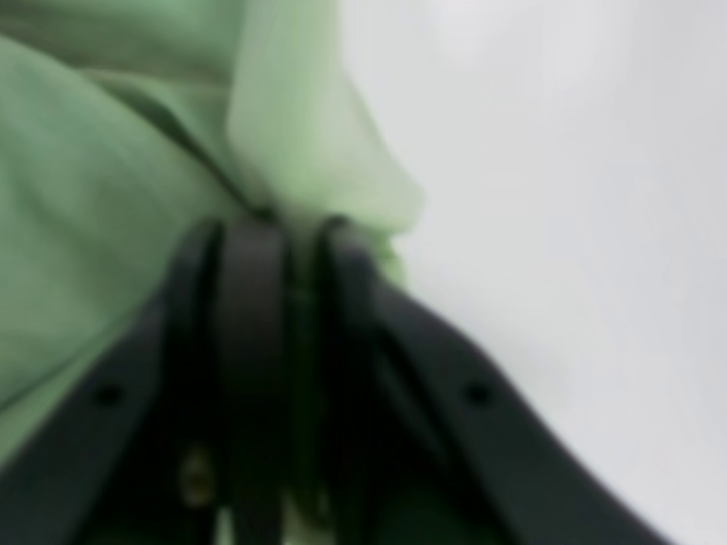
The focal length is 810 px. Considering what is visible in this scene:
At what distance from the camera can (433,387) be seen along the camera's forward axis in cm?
8.5

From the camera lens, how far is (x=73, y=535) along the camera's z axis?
64 mm

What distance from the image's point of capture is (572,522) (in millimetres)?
67

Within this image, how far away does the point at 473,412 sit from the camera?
0.266ft

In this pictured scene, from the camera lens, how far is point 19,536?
63mm

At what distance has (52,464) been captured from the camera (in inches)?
2.83
